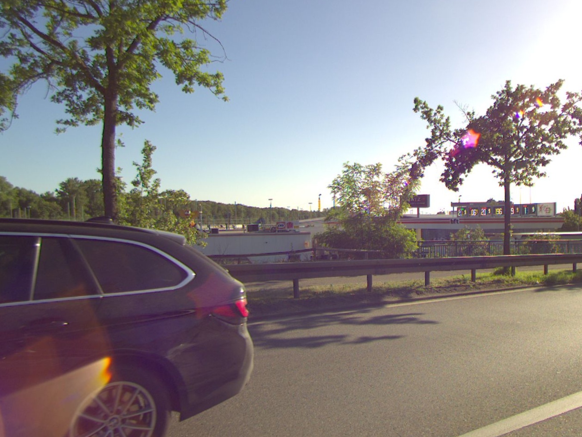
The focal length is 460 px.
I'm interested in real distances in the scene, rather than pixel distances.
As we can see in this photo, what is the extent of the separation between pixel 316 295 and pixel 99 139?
17.6 feet

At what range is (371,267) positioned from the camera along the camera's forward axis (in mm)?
9674

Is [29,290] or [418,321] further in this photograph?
[418,321]

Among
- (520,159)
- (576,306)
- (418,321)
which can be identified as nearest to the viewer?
(418,321)

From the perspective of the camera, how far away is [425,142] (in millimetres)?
14064

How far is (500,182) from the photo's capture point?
15.4 meters

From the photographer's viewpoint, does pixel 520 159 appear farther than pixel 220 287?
Yes

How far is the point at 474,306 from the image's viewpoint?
28.3 ft

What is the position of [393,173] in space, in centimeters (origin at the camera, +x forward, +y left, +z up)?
(1624, -368, 154)

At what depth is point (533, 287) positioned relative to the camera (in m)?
11.7

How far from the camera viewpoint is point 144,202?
12.0 metres

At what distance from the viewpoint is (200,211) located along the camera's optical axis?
39.2 metres

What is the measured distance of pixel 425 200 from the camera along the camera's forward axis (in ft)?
142

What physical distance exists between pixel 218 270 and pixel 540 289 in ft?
34.9

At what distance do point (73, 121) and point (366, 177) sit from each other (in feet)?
33.9

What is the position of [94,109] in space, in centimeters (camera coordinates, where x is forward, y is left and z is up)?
(806, 331, 177)

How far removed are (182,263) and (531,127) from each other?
525 inches

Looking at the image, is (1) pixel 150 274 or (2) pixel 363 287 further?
(2) pixel 363 287

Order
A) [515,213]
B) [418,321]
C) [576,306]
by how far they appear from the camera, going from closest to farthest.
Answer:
[418,321], [576,306], [515,213]

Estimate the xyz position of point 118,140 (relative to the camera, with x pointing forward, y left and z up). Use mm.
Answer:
(7963, 2889, 1264)

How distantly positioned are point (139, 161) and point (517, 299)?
978cm

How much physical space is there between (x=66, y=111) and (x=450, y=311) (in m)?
7.50

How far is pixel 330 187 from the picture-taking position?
16.8 meters
